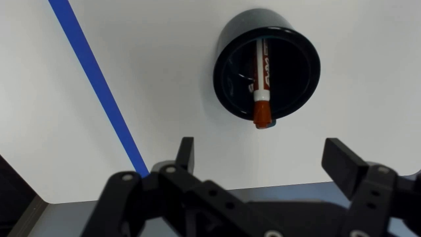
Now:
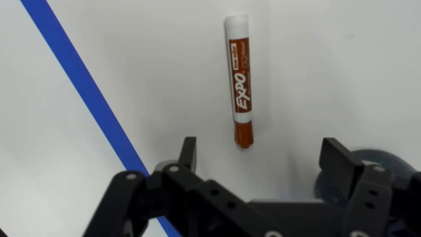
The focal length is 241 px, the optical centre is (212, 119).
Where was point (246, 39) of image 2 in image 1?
out of view
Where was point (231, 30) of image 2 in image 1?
out of view
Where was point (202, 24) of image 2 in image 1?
out of view
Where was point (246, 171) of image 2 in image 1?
[161, 12]
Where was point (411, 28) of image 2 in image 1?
out of view
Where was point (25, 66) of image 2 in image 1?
out of view
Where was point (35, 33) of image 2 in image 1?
out of view
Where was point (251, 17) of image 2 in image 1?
out of view
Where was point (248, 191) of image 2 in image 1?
[161, 35]
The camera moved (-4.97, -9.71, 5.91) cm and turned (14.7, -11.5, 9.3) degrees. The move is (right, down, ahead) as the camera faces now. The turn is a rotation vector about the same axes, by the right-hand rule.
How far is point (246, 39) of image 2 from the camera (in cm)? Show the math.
In image 1: out of view, so can't triangulate
Depth by eye ~ 19.4 cm
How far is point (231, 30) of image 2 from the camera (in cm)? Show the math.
In image 1: out of view, so can't triangulate
Depth by eye ~ 19.7 cm
